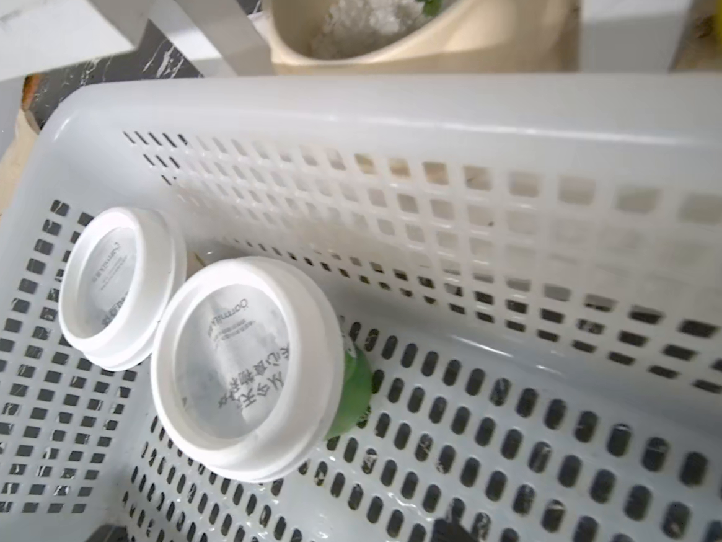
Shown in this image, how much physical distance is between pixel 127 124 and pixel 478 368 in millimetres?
180

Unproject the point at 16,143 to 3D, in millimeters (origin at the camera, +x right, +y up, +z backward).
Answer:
(-396, 139, -423)

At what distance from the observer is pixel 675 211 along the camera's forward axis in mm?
98

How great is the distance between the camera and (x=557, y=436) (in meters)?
0.165

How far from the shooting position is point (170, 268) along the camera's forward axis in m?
0.165

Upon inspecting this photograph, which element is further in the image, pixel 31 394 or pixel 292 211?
pixel 31 394

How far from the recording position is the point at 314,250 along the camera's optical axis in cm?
19.2

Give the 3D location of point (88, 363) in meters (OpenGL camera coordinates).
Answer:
(-0.159, -0.050, -0.214)

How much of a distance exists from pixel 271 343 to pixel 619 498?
126 millimetres

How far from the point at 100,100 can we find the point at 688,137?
0.201 meters

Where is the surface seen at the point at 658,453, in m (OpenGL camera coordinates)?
(0.095, -0.057, -0.155)

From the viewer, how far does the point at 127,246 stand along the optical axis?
0.178 meters

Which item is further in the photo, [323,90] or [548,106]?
[323,90]

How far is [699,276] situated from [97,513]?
298 mm

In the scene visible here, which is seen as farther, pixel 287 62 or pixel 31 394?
pixel 31 394

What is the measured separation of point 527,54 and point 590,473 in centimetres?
13.0

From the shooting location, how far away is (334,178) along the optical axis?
13.9 cm

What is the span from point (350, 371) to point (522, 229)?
0.087m

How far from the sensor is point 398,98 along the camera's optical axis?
11.1 centimetres

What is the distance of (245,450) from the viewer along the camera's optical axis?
0.114m

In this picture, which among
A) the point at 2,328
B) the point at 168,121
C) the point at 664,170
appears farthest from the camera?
the point at 2,328

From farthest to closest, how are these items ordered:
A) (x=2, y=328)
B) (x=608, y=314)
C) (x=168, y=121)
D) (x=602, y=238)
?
(x=2, y=328) > (x=168, y=121) > (x=608, y=314) > (x=602, y=238)

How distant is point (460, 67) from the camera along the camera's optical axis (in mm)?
131
